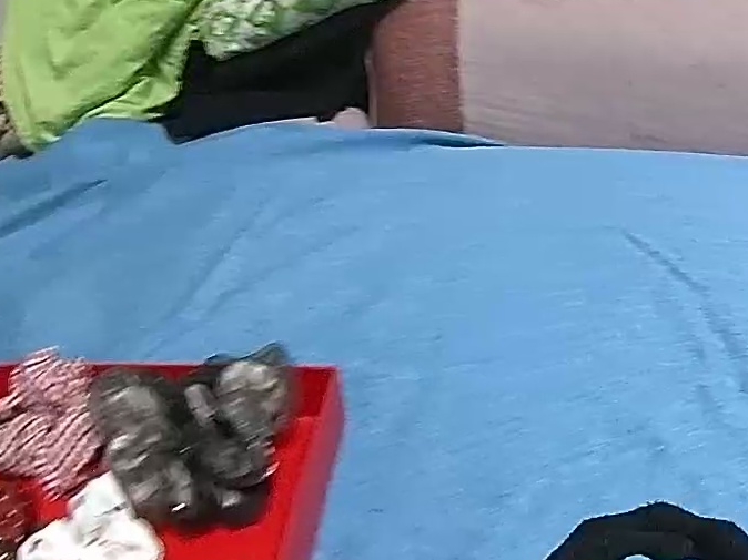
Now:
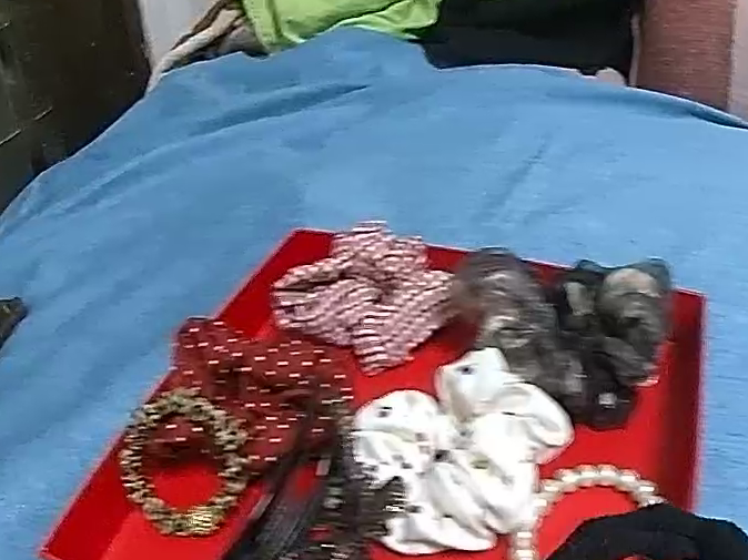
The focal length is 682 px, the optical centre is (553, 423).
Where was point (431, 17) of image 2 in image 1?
[172, 91]
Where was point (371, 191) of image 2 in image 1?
[86, 299]
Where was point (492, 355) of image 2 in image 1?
[106, 481]
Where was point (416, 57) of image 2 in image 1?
[156, 137]
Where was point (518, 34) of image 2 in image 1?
[255, 92]
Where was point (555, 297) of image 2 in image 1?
[179, 405]
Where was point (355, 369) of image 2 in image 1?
[38, 498]
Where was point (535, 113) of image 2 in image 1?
[256, 178]
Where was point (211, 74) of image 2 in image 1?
out of view
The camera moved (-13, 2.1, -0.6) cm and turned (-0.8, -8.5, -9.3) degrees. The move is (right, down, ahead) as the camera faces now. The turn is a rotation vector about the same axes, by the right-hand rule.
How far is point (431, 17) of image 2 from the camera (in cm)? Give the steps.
Same point in image 1: (172, 91)
Lens distortion: too large to triangulate
Depth ~ 66.5 cm
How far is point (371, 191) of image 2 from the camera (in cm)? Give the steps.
Same point in image 1: (86, 299)
Lens distortion: too large to triangulate
Depth ~ 46.5 cm
